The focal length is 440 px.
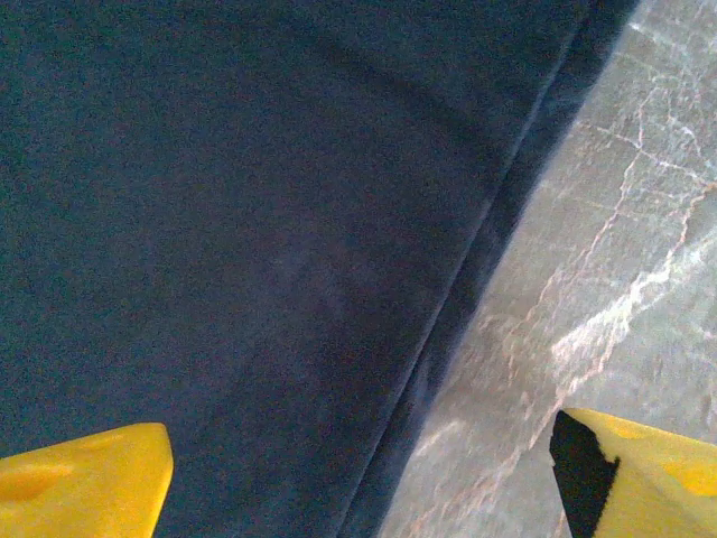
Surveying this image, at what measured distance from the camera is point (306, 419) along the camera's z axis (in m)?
0.13

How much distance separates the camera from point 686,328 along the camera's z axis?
0.12 m

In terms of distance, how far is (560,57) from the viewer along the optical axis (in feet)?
0.37

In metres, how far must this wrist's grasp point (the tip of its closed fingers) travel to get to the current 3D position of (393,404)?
0.04

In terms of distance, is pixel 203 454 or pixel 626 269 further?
pixel 203 454

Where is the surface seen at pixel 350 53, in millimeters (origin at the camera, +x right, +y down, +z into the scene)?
(-1, -59, 120)

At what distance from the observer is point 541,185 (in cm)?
11.7

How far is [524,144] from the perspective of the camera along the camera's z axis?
0.12 m

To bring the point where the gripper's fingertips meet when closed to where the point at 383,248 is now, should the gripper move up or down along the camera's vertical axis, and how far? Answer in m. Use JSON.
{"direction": "up", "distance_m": 0.041}

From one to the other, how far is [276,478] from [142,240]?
8.4 centimetres

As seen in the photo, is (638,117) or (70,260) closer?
(638,117)

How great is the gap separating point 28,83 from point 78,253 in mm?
53

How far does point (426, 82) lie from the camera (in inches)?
4.66

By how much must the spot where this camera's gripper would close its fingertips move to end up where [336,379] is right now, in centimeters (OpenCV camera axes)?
(-0.6, -0.3, 3.6)

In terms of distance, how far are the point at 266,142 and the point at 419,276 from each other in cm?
5.8

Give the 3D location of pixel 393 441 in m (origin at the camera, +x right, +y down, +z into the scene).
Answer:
(0.012, 0.050, 0.130)

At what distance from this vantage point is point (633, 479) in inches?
2.62

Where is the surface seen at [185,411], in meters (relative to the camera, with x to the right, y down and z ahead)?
(-0.053, 0.044, 0.137)

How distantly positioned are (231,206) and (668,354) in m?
0.13

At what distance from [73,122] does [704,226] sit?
0.18 m

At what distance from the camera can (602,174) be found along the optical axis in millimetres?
115

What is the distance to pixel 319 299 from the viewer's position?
12.8 centimetres

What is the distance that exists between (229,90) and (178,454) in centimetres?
11.3

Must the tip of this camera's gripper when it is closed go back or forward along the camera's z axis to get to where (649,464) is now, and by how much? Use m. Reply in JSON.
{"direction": "back", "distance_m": 0.027}
